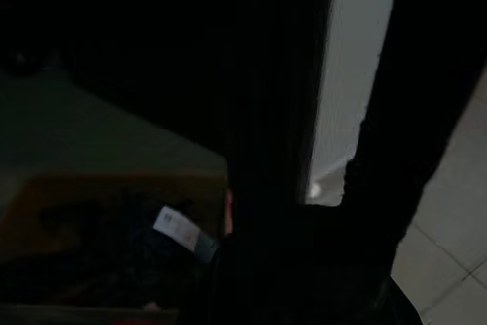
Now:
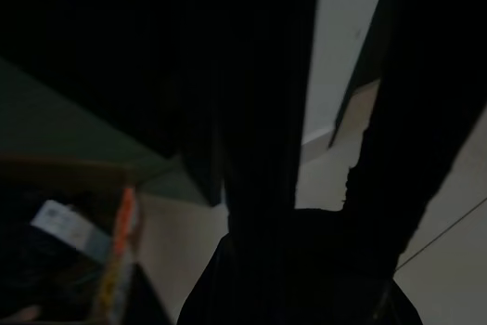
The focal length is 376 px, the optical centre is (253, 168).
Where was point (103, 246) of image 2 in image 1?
[208, 247]
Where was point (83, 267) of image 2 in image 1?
[194, 267]
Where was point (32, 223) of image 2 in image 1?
[154, 226]
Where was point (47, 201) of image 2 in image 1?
[164, 208]
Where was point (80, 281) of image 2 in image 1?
[193, 280]
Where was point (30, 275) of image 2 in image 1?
[152, 274]
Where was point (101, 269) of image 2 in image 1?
hidden
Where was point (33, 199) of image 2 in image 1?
[150, 206]
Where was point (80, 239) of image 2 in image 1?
[190, 241]
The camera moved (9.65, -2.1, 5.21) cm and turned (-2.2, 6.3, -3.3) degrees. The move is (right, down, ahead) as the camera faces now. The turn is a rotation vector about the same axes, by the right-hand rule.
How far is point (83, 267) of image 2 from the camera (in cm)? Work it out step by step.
Same point in image 1: (194, 267)
Lens distortion: small
Corrected for the turn = (194, 267) rotated by (2.2, -6.3, 3.3) degrees = (146, 249)
Parallax in x = 146 - 83 = 63 px
Pixels from centre = 146 - 253 = -107 px
Depth = (focal length * move right - pixels from centre * move ahead) / parallax = (376 * 9.65 - (-107) * 5.21) / 63 = (3628.4 - (-557.47)) / 63 = 4185.87 / 63 = 66.4 cm
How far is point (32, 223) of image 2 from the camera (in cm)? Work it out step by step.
Same point in image 1: (154, 226)
Lens distortion: small
Corrected for the turn = (154, 226) rotated by (2.2, -6.3, 3.3) degrees = (106, 206)
Parallax in x = 106 - 32 = 74 px
Pixels from centre = 106 - 253 = -147 px
Depth = (focal length * move right - pixels from centre * move ahead) / parallax = (376 * 9.65 - (-147) * 5.21) / 74 = (3628.4 - (-765.87)) / 74 = 4394.27 / 74 = 59.4 cm
